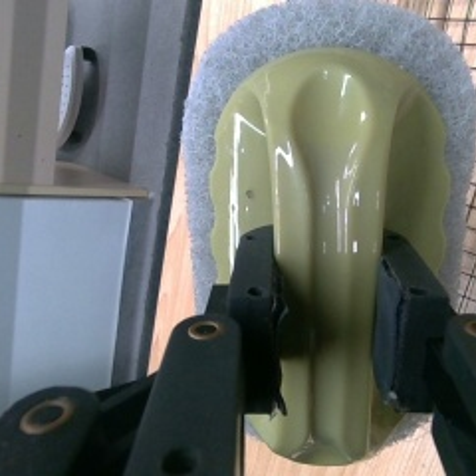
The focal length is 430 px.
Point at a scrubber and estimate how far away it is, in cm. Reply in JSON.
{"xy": [330, 125], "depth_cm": 8.5}
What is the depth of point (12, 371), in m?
1.286
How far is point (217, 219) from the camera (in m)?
0.117
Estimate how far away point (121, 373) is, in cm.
156.3
